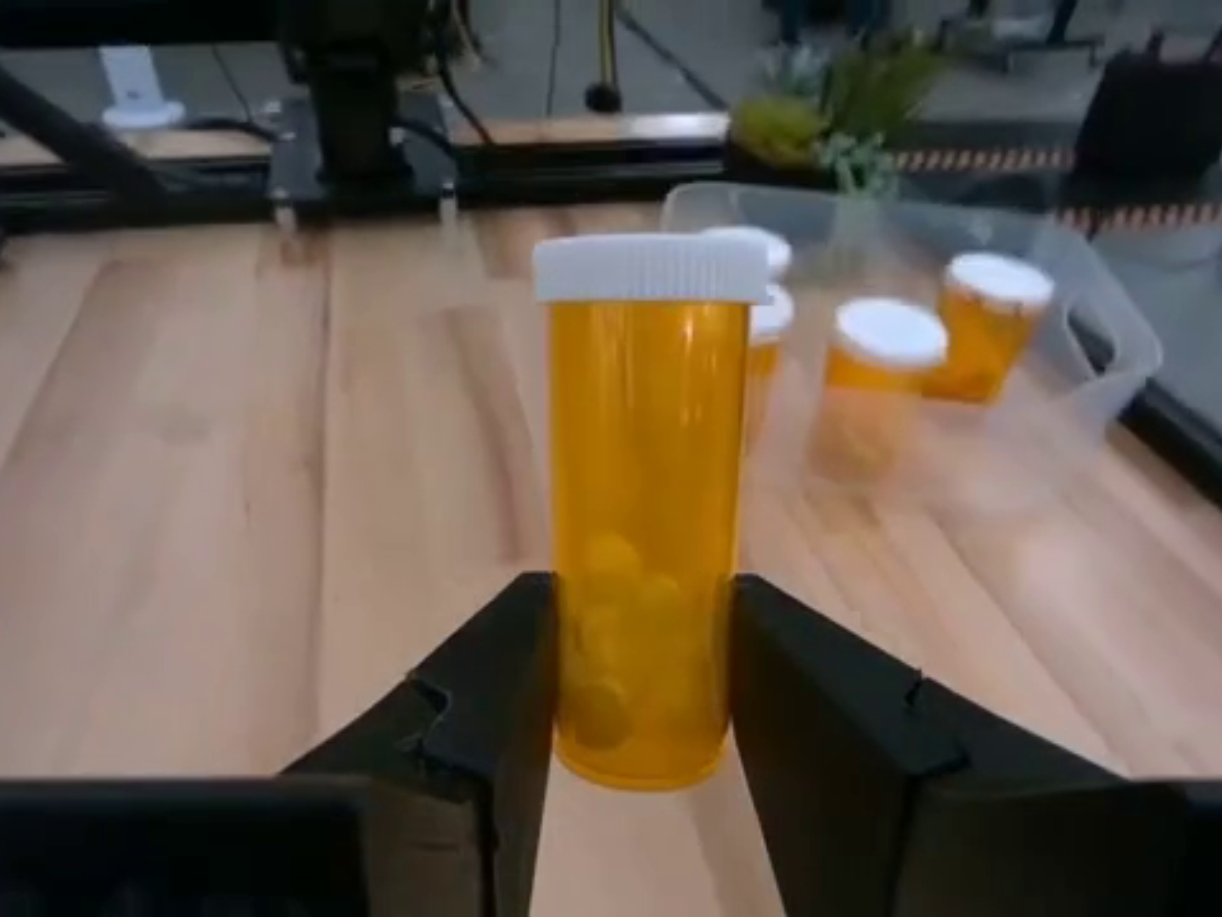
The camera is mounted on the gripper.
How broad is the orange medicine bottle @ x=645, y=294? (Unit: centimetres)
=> 2.1cm.
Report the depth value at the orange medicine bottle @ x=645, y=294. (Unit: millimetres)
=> 85mm.
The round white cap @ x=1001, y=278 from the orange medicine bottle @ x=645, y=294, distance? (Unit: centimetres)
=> 36.0cm.
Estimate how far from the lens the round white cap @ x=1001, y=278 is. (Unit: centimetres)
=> 38.1cm.
